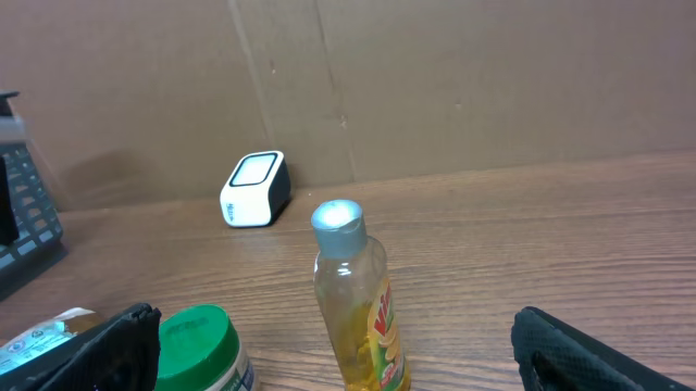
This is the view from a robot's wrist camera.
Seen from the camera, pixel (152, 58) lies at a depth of six hundred forty-eight millimetres.
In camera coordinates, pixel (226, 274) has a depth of four hundred sixty-nine millimetres.
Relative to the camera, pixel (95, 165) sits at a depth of eight hundred one millimetres.
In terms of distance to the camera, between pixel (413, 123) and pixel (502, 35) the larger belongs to pixel (413, 123).
